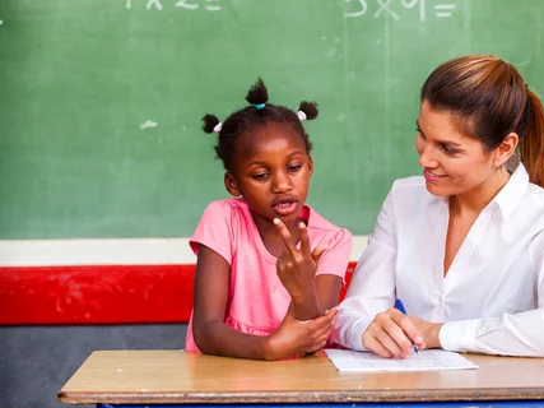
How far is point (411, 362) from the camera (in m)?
2.004
